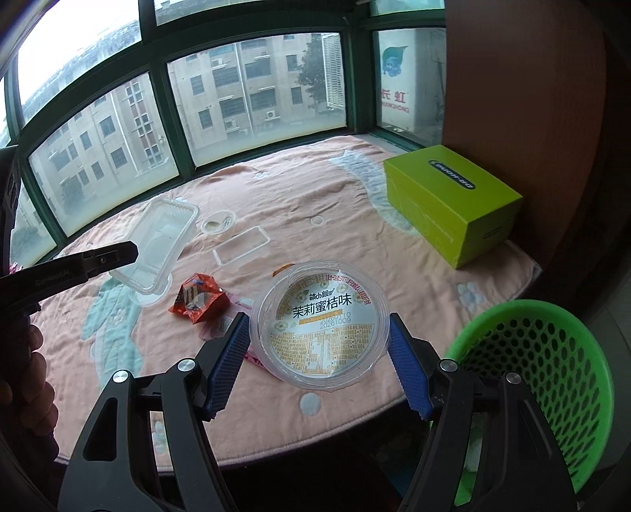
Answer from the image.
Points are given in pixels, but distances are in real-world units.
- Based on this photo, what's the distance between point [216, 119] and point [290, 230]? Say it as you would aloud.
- fifty centimetres
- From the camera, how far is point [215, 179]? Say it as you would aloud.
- sixty-three centimetres
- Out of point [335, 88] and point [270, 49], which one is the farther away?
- point [335, 88]
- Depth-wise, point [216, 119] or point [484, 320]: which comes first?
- point [484, 320]
